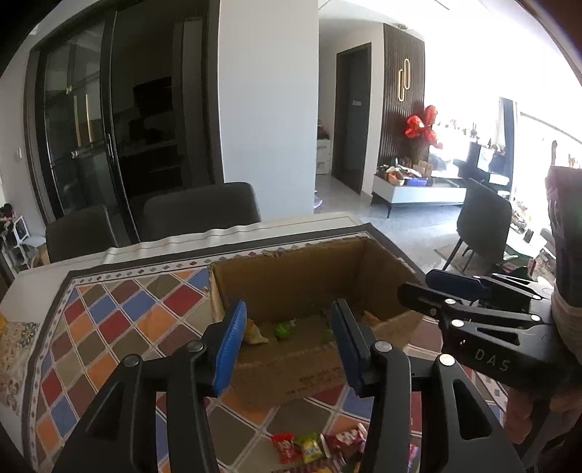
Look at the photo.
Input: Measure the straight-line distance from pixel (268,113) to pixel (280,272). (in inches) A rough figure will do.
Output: 46 in
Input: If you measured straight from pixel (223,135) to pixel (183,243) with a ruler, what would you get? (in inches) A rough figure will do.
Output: 33 in
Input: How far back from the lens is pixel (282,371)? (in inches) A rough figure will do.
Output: 7 in
